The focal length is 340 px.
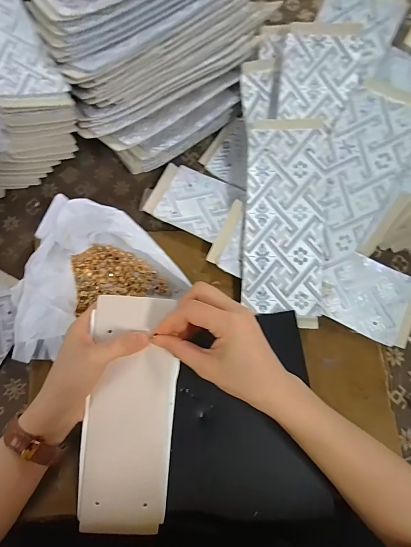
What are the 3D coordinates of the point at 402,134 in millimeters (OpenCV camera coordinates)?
(223, -153, 442)

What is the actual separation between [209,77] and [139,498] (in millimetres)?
502

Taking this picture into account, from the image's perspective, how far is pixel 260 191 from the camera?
429 mm

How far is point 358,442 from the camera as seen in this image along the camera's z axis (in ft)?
0.98

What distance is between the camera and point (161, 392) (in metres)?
0.32

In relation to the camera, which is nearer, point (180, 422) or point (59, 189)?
point (180, 422)

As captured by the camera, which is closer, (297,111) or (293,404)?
(293,404)

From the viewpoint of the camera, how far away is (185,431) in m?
0.35

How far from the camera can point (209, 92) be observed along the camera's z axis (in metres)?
0.47

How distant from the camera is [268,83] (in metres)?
0.47

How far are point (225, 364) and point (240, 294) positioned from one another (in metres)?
0.12

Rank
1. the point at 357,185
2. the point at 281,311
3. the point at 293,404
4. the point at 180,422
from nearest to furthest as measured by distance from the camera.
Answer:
1. the point at 293,404
2. the point at 180,422
3. the point at 281,311
4. the point at 357,185

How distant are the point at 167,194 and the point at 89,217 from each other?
0.11 metres

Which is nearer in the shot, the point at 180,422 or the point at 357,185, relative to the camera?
the point at 180,422

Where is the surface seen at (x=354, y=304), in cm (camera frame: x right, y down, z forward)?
(17.7, 4.2, 42.2)

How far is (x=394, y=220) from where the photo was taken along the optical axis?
43.2 centimetres

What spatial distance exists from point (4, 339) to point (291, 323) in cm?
32.7

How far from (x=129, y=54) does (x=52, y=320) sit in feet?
1.09

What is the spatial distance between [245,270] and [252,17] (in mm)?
324

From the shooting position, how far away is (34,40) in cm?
41.3

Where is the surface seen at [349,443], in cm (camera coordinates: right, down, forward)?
(12.7, 15.3, 29.4)

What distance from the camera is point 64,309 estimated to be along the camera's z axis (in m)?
0.36

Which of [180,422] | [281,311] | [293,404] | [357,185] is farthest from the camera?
[357,185]
